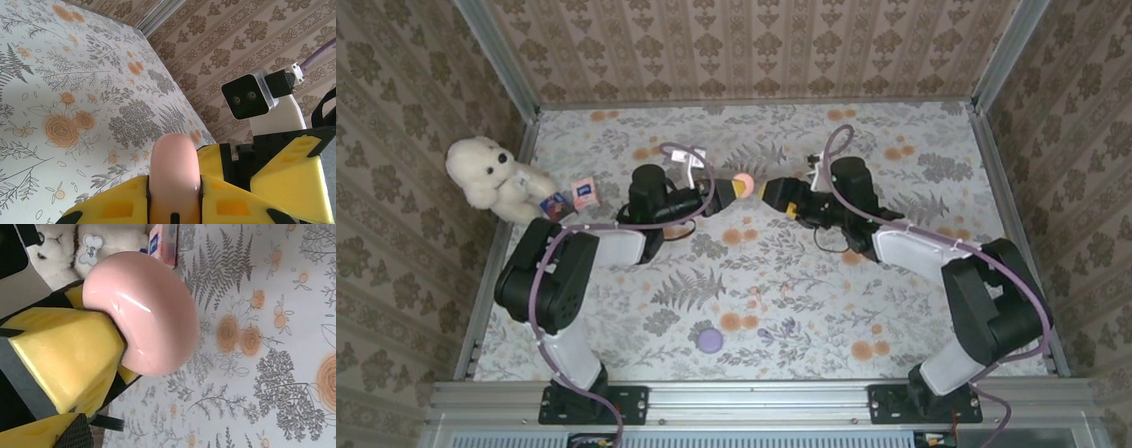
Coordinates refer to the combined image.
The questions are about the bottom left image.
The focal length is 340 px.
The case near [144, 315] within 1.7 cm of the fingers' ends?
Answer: no
